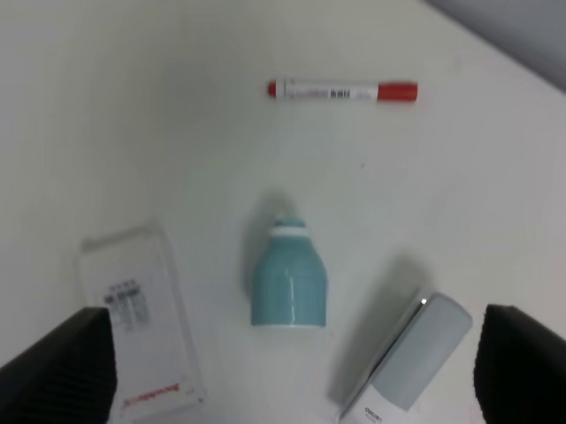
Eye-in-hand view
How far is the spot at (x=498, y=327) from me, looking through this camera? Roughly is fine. 12 centimetres
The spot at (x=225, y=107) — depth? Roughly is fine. 51 centimetres
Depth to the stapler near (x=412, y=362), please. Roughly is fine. 40 centimetres
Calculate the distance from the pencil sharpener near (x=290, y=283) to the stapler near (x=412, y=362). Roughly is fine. 11 centimetres
